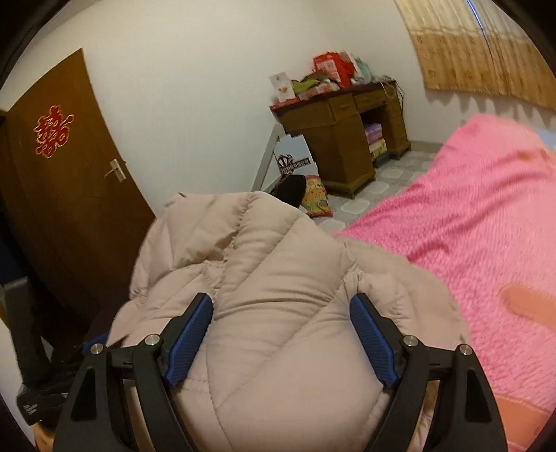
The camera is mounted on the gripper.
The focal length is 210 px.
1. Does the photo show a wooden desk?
yes
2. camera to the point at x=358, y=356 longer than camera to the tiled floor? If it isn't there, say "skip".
no
